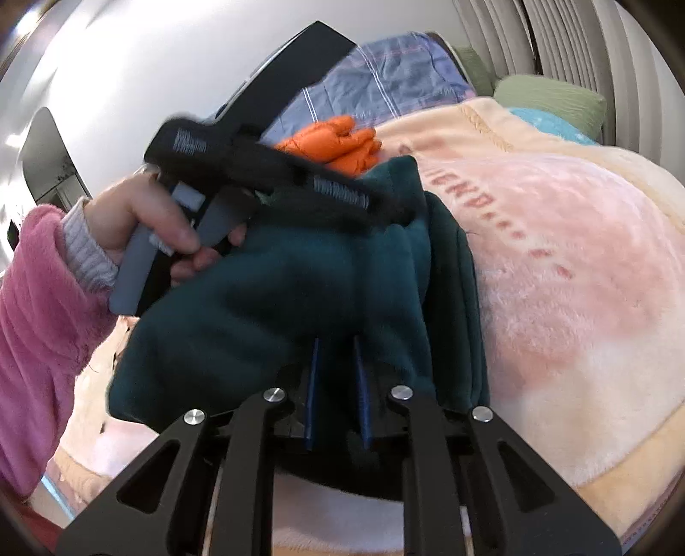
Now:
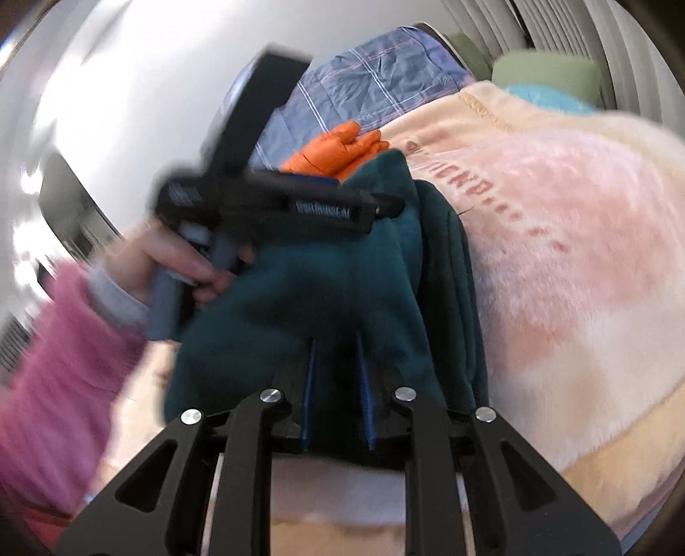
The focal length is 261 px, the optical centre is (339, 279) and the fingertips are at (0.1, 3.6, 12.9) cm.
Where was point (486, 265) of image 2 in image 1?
[484, 282]
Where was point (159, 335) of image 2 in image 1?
[120, 306]
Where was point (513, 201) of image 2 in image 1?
[516, 219]
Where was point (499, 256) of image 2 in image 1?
[498, 274]
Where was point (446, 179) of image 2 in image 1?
[443, 187]
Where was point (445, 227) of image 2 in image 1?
[454, 241]
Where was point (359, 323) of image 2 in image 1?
[362, 324]
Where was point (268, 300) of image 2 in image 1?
[259, 287]
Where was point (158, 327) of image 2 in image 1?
[122, 297]
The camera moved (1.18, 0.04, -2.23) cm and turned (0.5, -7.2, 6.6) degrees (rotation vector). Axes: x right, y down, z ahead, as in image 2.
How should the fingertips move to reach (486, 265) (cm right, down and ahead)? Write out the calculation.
In image 1: (484, 282)
Lens distortion: large, but it has little effect on this depth
Corrected for the turn = (484, 282) rotated by (-0.5, 7.2, -6.6) degrees = (530, 265)
Parallax in x = 530 - 486 = 44 px
Pixels from centre = 530 - 339 = 191 px
Depth = (focal length * move right - pixels from centre * move ahead) / parallax = (261 * 1.18 - 191 * (-2.23)) / 44 = (307.98 - (-425.93)) / 44 = 733.91 / 44 = 16.7 cm
Right of the camera: about 10.5 cm
Down from the camera: about -1.0 cm
From the fingertips = (right, down, depth) - fingertips = (10.5, -1.0, 16.7) - (0.1, 3.6, 12.9) = (10.4, -4.6, 3.8) cm
Between the fingers? no
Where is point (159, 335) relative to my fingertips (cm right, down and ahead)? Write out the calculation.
In image 1: (120, 306)
Lens distortion: too large to triangulate
Depth by eye: about 14.6 cm
Right of the camera: about -12.4 cm
Down from the camera: about 3.9 cm
From the fingertips = (right, down, depth) - fingertips = (-12.4, 3.9, 14.6) - (0.1, 3.6, 12.9) = (-12.5, 0.3, 1.7) cm
Between the fingers? no
